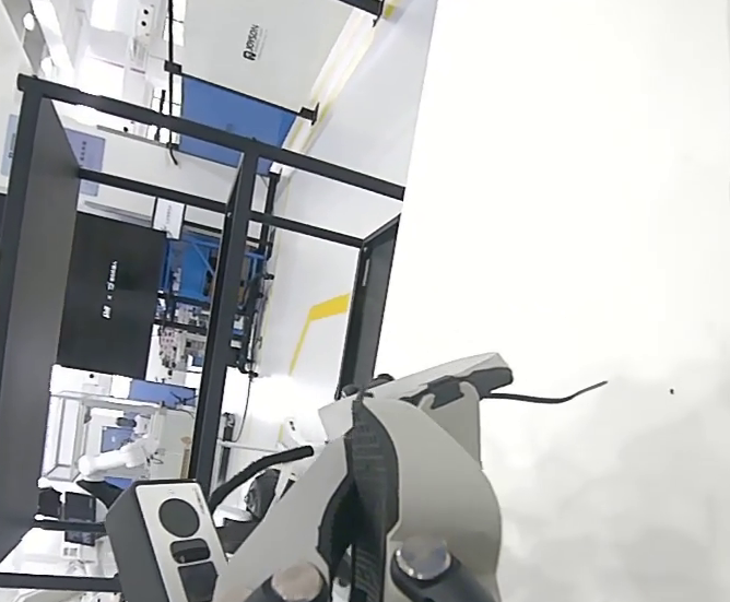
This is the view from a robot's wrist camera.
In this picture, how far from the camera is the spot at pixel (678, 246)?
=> 0.257 metres
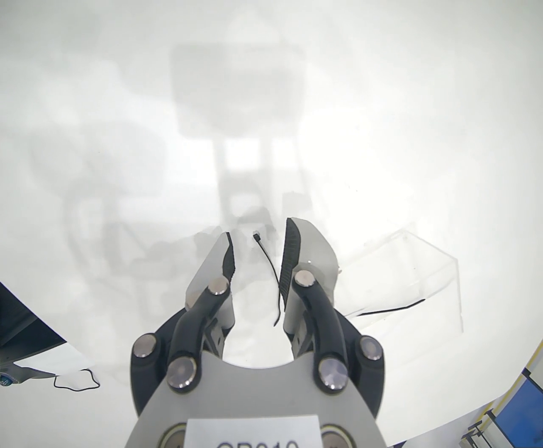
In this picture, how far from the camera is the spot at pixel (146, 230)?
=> 0.136 metres
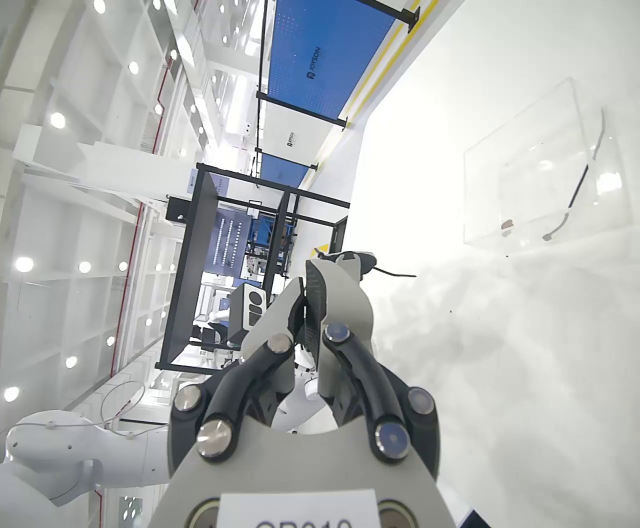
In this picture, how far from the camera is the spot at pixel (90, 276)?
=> 3.350 metres
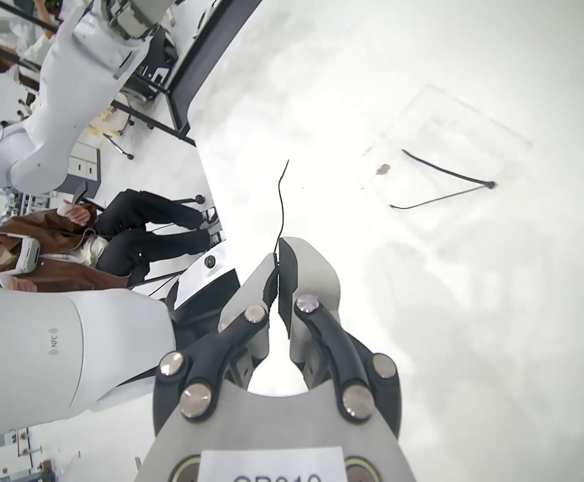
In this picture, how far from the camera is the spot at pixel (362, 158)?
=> 0.242 metres
